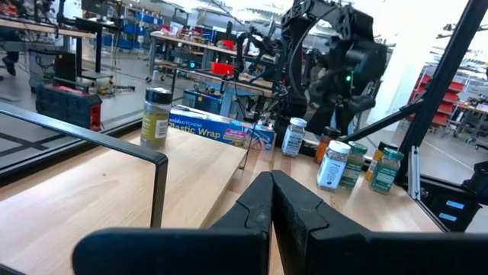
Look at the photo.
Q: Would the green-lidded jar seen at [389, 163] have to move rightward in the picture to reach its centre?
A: No
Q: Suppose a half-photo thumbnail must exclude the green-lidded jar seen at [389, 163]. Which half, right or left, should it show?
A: Left
